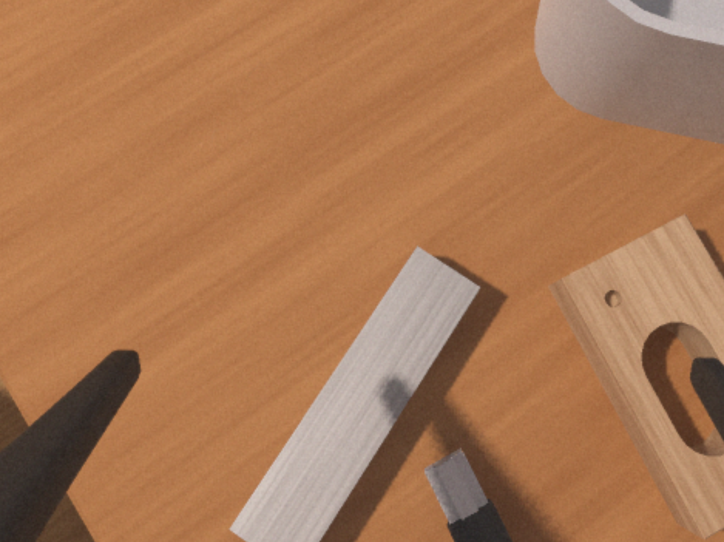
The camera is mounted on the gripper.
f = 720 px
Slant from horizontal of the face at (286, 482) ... 0°
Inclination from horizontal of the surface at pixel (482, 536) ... 1°
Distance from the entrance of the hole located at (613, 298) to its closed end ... 0.4cm
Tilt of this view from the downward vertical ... 8°
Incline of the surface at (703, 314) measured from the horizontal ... 0°
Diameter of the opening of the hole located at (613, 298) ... 0.5cm
